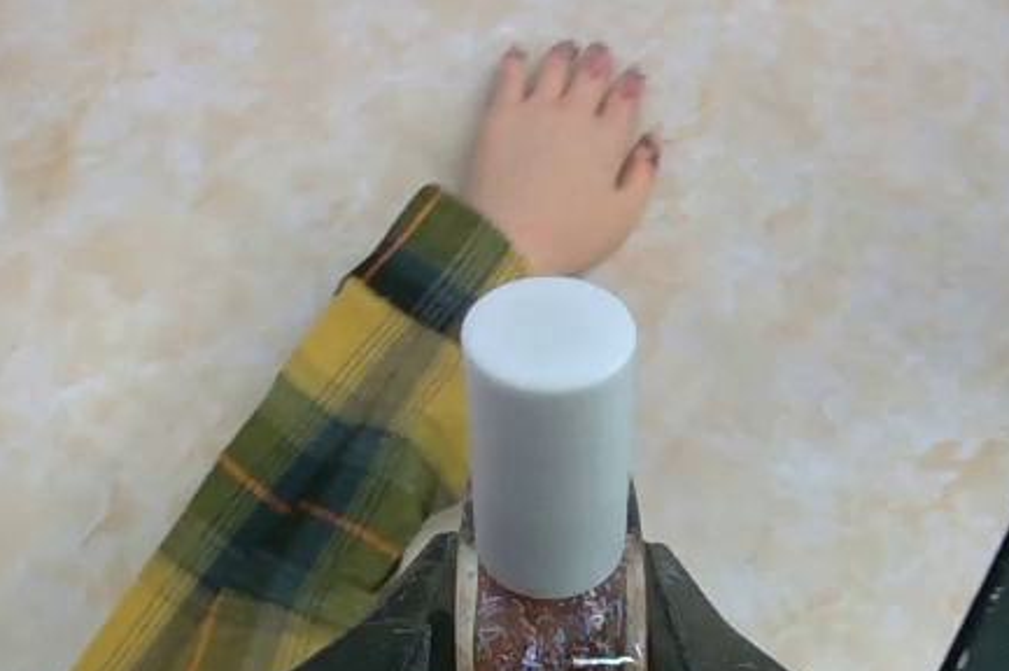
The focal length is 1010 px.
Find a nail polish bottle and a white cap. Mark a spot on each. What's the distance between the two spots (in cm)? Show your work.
Nail polish bottle: pixel (551, 541), depth ≈ 9.7 cm
White cap: pixel (551, 332), depth ≈ 8.7 cm
Gap in the image plane ≈ 1.9 cm
Depth gap = 9.7 − 8.7 = 1.0 cm
Distance = √(gap in the image plane² + depth gap²) = √(1.9² + 1.0²) = 2.1 cm
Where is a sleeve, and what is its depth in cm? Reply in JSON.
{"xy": [339, 467], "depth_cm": 36.4}
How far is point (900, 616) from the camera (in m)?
0.438
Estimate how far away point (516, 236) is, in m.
0.434
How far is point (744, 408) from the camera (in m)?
0.470
